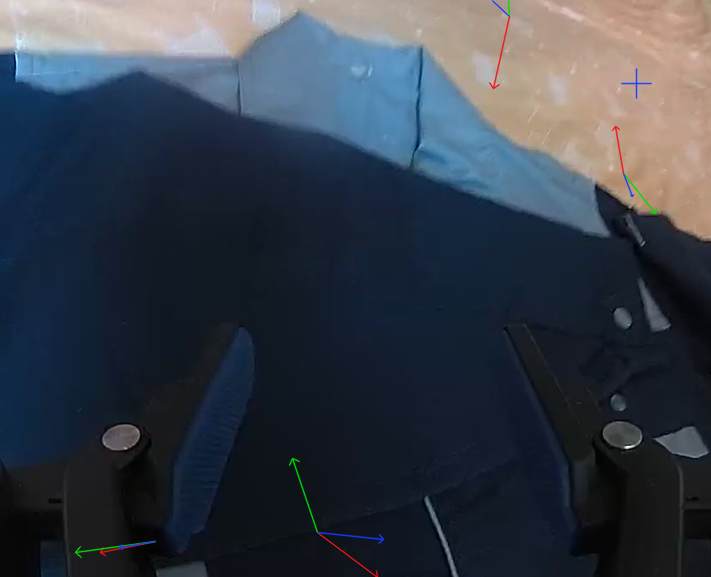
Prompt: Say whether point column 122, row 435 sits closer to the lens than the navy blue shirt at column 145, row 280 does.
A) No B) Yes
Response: B) Yes

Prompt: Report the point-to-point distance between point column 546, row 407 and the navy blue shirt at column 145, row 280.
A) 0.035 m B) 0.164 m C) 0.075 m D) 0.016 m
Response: B) 0.164 m

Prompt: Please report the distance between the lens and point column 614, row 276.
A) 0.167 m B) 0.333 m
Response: B) 0.333 m

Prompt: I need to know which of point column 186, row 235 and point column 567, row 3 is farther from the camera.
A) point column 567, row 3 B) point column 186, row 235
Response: A) point column 567, row 3

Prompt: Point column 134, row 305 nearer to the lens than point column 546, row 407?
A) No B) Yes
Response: A) No

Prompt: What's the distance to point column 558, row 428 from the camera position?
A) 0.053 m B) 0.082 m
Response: B) 0.082 m

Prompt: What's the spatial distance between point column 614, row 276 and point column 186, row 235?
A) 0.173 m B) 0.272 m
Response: B) 0.272 m

